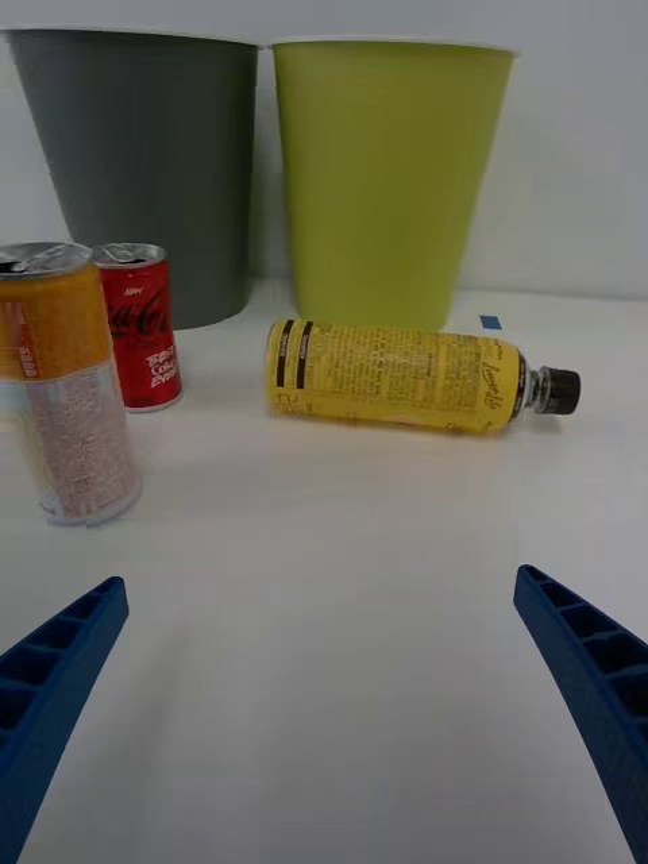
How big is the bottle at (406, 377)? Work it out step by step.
True span ≈ 20.4 cm
Opposite edges: (266, 364), (578, 394)
Apparent span = √((578 - 266)² + (394 - 364)²) = 313 px
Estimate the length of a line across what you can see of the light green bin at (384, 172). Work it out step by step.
True span ≈ 16.7 cm
Opposite edges: (287, 176), (478, 189)
Apparent span = √((478 - 287)² + (189 - 176)²) = 191 px
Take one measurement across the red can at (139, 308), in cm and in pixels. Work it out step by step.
True span ≈ 11.3 cm
Opposite edges: (126, 243), (161, 408)
Apparent span = √((161 - 126)² + (408 - 243)²) = 169 px
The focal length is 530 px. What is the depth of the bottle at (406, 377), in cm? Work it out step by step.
Depth = focal length × true span / apparent span = 530 × 20.4 / 313 = 34.5 cm
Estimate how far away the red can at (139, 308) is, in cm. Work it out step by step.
Depth = focal length × true span / apparent span = 530 × 11.3 / 169 = 35.4 cm
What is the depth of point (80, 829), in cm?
16.5
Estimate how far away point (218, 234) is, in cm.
47.4
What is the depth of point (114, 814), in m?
0.169
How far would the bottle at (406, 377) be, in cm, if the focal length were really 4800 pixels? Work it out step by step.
Depth = focal length × true span / apparent span = 4800 × 20.4 / 313 = 312.8 cm
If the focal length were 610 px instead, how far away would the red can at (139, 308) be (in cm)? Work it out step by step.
Depth = focal length × true span / apparent span = 610 × 11.3 / 169 = 40.8 cm
